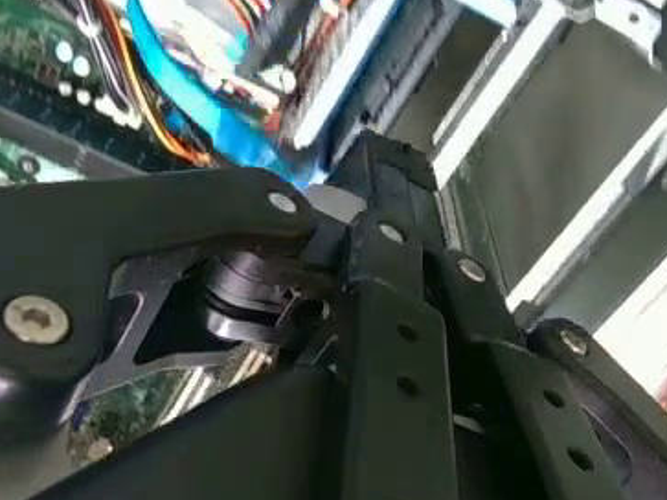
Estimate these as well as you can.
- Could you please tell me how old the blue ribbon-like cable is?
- I'm afraid the photo can't show how old the cable is.
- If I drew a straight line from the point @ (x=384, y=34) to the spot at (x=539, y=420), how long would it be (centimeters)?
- 14.2 centimeters.
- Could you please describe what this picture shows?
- A black mechanical gripper with metal fasteners reaches into what looks like the inside of an electronic device, with green circuit boards, colourful wires, a blue ribbon-like cable and metal slats.
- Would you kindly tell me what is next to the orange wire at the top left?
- The wide blue ribbon-like cable is next to the orange wire.
